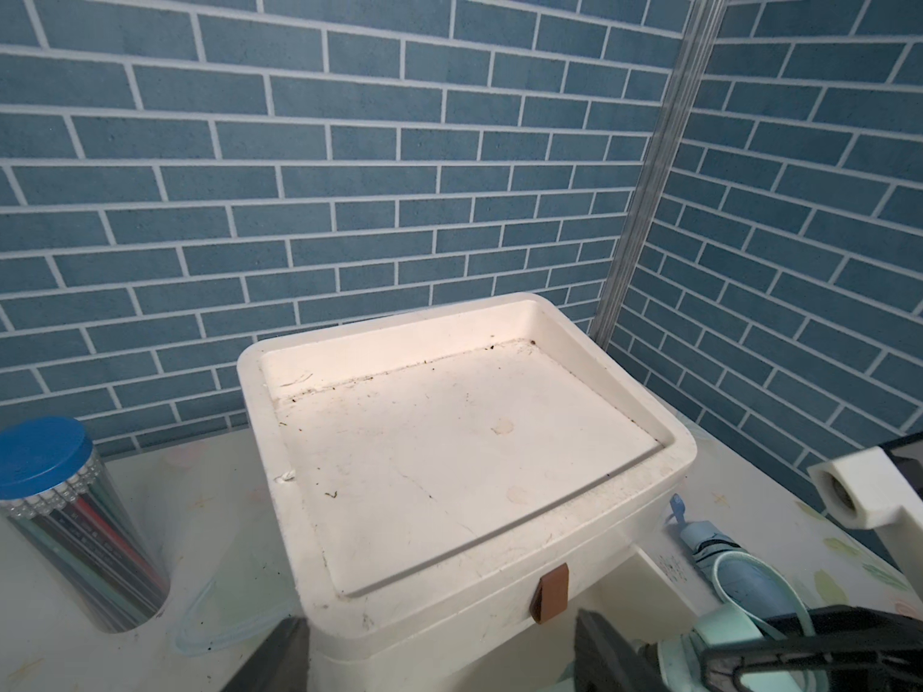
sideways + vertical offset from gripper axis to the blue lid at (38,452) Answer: Move the gripper 11.4 in to the left and 3.3 in down.
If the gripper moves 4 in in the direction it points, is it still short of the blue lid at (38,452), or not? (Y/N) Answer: Y
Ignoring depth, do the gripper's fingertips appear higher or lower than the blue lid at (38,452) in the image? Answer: The gripper's fingertips are lower in the image.
